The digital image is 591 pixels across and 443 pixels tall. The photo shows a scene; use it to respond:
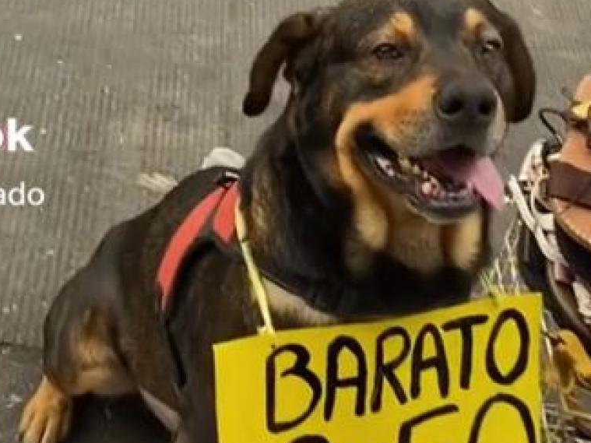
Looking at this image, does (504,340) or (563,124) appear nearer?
(504,340)

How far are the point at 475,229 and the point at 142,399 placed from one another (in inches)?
31.6

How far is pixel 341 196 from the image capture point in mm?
1765

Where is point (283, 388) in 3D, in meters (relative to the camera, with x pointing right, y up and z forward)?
(-0.01, -0.21, 1.79)

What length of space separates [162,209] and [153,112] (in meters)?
0.98

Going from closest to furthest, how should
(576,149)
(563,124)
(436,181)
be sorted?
(436,181)
(576,149)
(563,124)

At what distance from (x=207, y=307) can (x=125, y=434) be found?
567 millimetres

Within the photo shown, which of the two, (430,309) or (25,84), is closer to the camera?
(430,309)

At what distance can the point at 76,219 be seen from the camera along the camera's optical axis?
284cm

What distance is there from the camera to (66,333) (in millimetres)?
2277

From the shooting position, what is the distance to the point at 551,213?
96.7 inches

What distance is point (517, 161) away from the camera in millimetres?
3071

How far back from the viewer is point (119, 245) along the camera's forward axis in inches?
90.4

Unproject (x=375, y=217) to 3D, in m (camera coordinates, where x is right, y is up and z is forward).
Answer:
(0.10, 0.00, 1.78)

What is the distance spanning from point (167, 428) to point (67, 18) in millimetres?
1366

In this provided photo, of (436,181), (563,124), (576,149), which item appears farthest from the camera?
(563,124)

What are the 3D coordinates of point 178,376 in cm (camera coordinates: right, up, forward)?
(-16, -22, 203)

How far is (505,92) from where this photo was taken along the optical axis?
192 cm

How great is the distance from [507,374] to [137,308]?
60 centimetres

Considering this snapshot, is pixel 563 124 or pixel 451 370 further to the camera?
pixel 563 124

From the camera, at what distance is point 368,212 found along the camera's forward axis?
1771 millimetres

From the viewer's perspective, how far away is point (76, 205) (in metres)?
2.87

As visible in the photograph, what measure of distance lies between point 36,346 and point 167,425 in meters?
0.37
